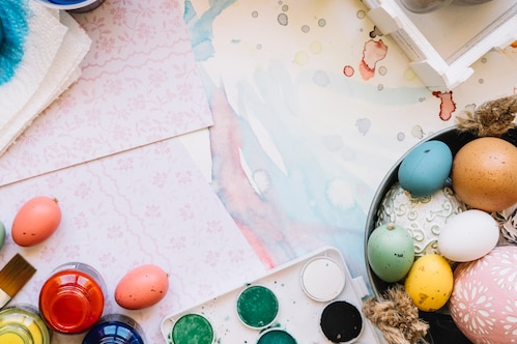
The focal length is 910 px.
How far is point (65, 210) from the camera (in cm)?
63.4
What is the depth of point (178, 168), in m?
0.638
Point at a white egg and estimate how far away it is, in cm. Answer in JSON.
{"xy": [468, 236], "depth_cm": 54.1}
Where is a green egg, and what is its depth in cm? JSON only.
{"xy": [391, 252], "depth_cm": 55.1}
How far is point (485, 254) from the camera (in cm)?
54.6
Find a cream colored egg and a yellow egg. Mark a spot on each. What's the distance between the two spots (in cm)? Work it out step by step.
Cream colored egg: at (420, 215), depth ≈ 56.8 cm
Yellow egg: at (430, 282), depth ≈ 55.0 cm
Difference across the image ≈ 3.9 cm
Depth difference = 56.8 - 55.0 = 1.8 cm
Distance = √(difference across the image² + depth difference²) = √(3.9² + 1.8²) = 4.3 cm
